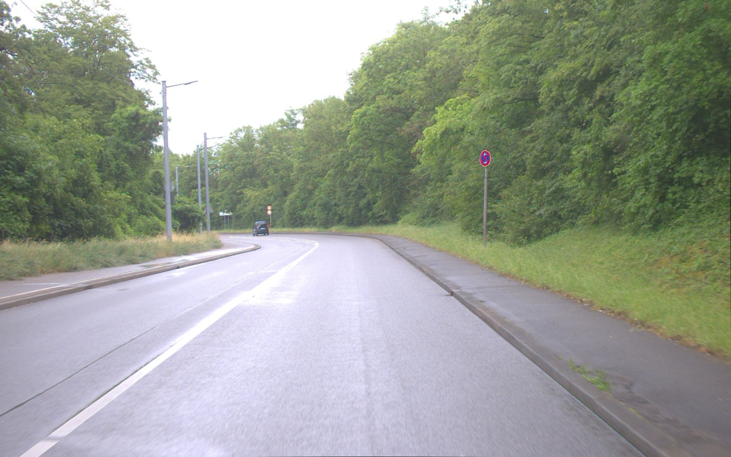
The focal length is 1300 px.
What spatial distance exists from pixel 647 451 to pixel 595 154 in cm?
2593

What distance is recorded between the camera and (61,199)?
49.1 m

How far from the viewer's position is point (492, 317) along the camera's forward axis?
57.8ft

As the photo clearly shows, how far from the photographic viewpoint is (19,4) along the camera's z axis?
60602 mm

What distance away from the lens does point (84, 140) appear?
52.1 metres

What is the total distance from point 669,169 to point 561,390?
17.9m

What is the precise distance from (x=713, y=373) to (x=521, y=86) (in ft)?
132

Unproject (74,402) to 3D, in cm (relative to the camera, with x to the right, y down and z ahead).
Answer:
(-235, 144, 1063)

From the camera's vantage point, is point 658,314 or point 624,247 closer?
point 658,314

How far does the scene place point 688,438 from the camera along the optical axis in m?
8.01

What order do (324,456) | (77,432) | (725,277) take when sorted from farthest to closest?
(725,277)
(77,432)
(324,456)

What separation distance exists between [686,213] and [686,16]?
4200 millimetres

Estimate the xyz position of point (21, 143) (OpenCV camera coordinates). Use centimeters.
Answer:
(-1195, -282, 4562)

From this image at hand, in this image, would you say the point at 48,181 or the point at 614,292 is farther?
the point at 48,181

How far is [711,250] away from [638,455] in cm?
1562

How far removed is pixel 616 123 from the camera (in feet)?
108

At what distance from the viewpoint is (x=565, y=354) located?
12646 mm

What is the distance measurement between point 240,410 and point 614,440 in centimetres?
295

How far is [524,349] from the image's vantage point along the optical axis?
45.9 ft

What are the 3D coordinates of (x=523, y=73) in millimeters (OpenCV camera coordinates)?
(5410, -5054, 44087)

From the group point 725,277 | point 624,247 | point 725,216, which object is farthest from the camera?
point 624,247

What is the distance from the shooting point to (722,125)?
1053 inches

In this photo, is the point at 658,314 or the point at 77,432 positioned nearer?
the point at 77,432
